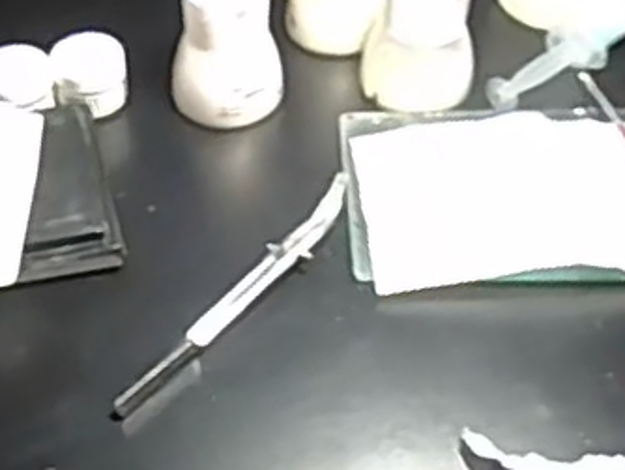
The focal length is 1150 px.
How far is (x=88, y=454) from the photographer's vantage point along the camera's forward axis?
40.4cm

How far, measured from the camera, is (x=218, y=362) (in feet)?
1.438

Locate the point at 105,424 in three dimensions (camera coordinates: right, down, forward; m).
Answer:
(-0.076, 0.069, 0.413)

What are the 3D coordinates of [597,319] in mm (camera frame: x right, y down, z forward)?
(109, 33, 456)

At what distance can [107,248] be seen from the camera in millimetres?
462

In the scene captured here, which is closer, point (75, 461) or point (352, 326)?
point (75, 461)

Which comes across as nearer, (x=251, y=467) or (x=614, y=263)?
(x=251, y=467)

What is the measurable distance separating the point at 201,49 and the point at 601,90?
0.184 m

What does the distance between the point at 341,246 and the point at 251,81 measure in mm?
96

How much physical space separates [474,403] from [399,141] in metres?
0.138

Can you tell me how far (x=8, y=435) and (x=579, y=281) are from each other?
230 mm

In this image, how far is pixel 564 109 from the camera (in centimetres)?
54.2

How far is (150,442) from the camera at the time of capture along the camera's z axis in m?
0.412

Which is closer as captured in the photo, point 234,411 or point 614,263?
point 234,411

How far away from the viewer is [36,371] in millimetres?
419

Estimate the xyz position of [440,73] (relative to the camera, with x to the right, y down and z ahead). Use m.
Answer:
(0.058, -0.074, 0.550)

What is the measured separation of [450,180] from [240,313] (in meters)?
0.112

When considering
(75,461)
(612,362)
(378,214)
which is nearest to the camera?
(75,461)

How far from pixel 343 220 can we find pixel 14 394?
0.516ft

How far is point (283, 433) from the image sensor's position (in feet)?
1.381

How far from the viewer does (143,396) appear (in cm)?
42.0

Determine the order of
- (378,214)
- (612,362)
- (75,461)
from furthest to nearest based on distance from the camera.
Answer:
(378,214) > (612,362) > (75,461)

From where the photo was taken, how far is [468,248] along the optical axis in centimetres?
47.8
